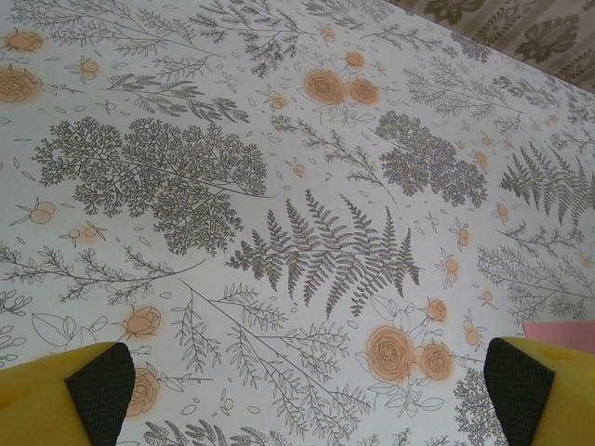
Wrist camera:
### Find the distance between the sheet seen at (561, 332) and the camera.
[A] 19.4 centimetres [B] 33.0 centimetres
[B]

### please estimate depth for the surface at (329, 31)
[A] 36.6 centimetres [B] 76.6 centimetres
[A]

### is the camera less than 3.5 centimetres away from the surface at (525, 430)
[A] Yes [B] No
[B]

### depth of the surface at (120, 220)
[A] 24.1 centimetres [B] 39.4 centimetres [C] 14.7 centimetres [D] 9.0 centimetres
[A]

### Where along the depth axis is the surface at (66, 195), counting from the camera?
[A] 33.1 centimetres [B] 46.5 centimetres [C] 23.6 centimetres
[C]

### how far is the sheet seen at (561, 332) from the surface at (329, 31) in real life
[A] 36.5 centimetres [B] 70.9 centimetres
[A]

